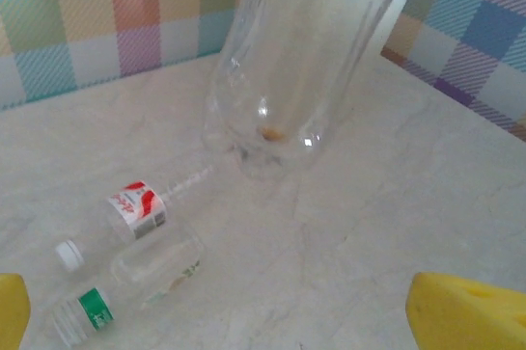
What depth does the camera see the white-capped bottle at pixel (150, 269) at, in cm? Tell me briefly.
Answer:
Roughly 38.3 cm.
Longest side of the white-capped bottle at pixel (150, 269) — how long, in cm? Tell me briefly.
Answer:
That's around 16.1 cm.
